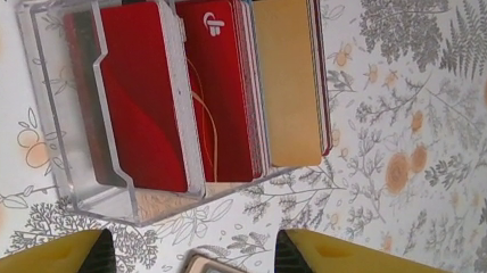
1. How far should I advance the hand so its fingertips are level with the credit cards? Tell me briefly.
It's 109 mm.
2. Give the lateral move that would center the gripper on the credit cards. Tell me briefly.
9 mm right.
